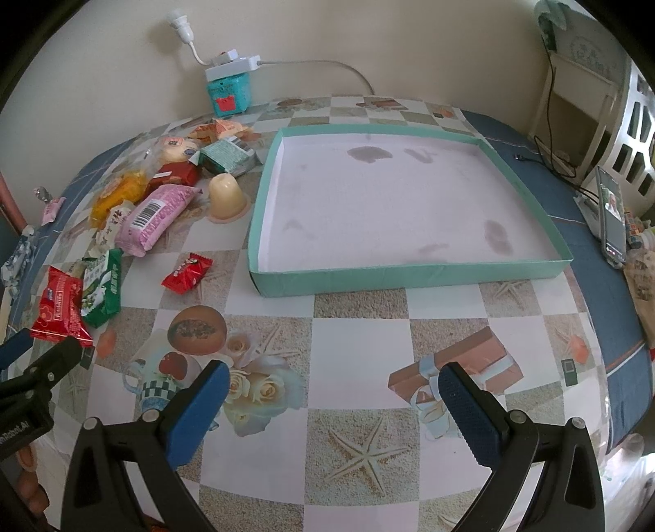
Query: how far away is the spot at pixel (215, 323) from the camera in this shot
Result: 0.169m
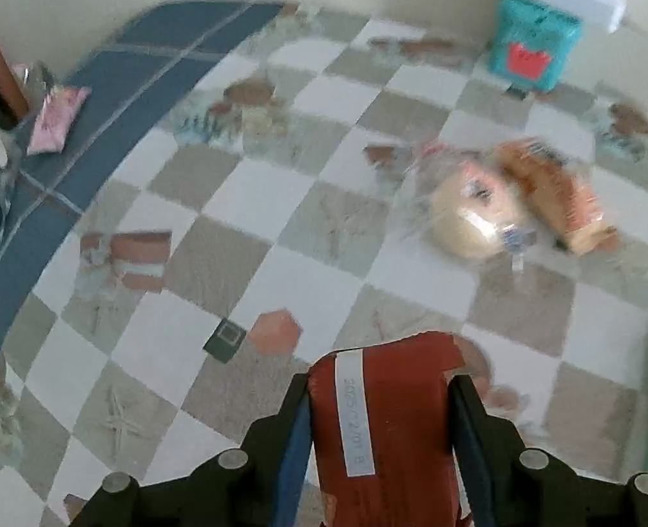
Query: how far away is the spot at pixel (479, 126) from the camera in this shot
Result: 0.305m
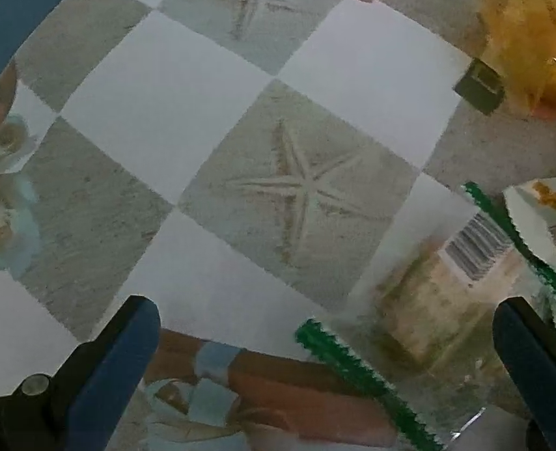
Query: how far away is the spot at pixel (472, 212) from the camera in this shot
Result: 0.137m
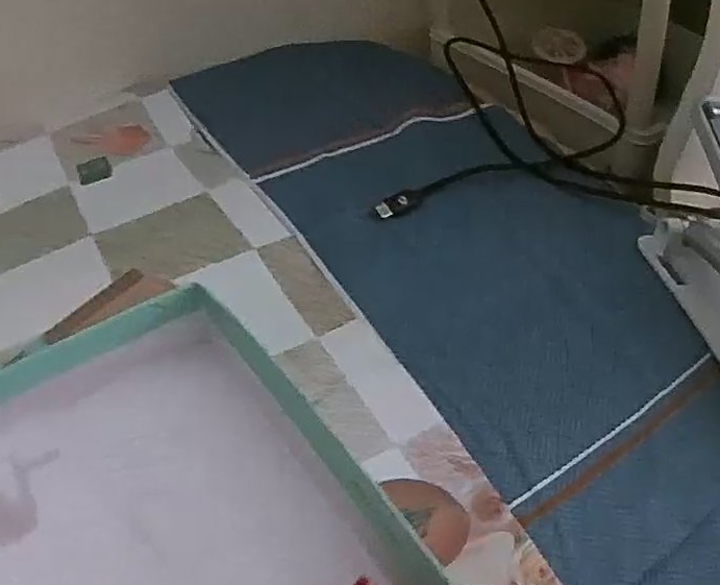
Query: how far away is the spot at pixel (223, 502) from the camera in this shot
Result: 0.202m
